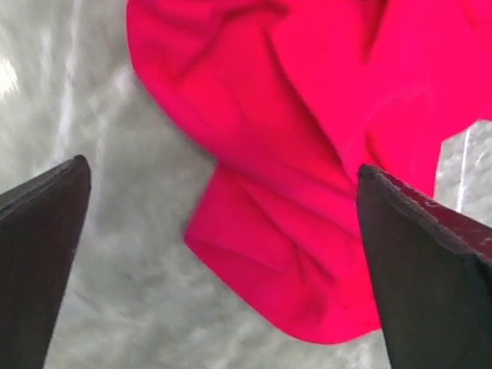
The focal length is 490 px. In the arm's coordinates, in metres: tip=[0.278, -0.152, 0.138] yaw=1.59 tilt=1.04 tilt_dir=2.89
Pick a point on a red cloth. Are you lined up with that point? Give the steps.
Red cloth: at (323, 18)
Going straight down, the gripper lands at: (134, 166)
Gap right in the picture ≈ 0.090 m
Gap up in the picture ≈ 0.081 m
Picture right, in the arm's axes = (cos(yaw), sin(yaw)) = (cos(1.59), sin(1.59)) = (-0.019, 1.000)
Picture up, in the arm's axes = (-sin(yaw), cos(yaw)) = (-1.000, -0.019)
Move = gap right × picture right + gap up × picture up = 0.090 × (-0.019, 1.000) + 0.081 × (-1.000, -0.019) = (-0.083, 0.088) m
New position = tip + move = (0.278, -0.152) + (-0.083, 0.088) = (0.195, -0.064) m
Length of the move = √((-0.083)² + 0.088²) = 0.121 m
Lined up (within 0.02 m)? 0.121 ≥ 0.02, so no
